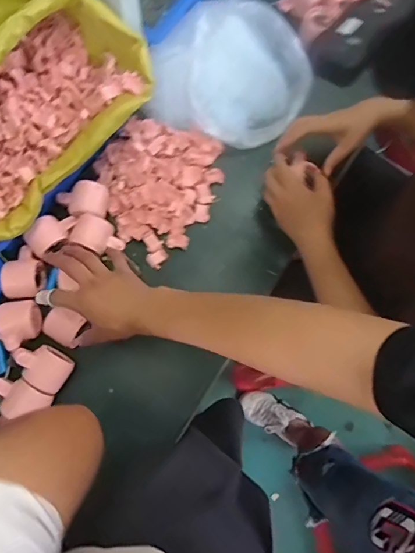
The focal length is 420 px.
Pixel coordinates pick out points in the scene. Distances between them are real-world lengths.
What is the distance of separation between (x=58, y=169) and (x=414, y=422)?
1.777ft

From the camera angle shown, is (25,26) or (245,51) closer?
(25,26)

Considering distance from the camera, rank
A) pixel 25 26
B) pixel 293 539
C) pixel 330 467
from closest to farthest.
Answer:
pixel 25 26
pixel 330 467
pixel 293 539

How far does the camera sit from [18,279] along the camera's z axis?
24.62 inches

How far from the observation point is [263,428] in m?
1.271

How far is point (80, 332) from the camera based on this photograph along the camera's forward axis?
2.043 ft

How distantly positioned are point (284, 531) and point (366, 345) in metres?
1.083

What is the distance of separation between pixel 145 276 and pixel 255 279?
0.182 m

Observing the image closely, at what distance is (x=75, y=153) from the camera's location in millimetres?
619

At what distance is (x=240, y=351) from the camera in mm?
420

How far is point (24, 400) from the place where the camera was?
1.904 feet

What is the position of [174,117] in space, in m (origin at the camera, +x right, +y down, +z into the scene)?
(-0.055, -0.269, 0.706)

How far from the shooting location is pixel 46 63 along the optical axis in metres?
0.635

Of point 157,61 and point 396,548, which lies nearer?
point 396,548

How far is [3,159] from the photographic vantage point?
614 mm

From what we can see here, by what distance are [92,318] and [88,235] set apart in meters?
0.177

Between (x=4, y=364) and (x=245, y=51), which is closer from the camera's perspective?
(x=4, y=364)

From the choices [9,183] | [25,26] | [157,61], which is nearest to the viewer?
[25,26]

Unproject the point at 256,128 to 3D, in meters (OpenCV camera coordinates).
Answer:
(0.088, -0.262, 0.742)

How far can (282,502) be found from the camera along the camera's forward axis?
4.088 feet

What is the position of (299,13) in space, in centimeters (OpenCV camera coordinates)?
(17.2, -49.5, 77.7)

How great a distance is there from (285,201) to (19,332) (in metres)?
0.424

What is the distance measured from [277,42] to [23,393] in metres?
0.665
